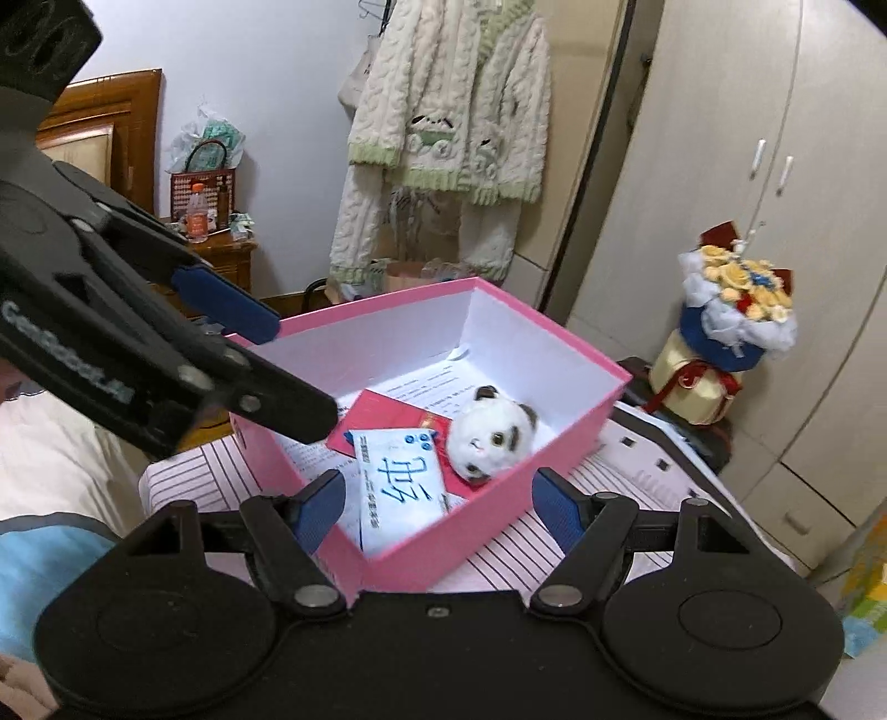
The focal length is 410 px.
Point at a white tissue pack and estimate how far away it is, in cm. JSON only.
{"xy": [402, 488], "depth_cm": 30.9}
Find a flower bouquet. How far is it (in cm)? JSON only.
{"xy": [732, 310], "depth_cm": 55.9}
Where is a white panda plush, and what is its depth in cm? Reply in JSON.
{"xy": [488, 438], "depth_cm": 32.1}
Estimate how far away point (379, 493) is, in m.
0.302
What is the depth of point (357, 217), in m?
0.997
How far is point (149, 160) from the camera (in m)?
0.959
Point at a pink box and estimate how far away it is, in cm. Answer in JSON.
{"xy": [576, 427], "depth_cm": 28.7}
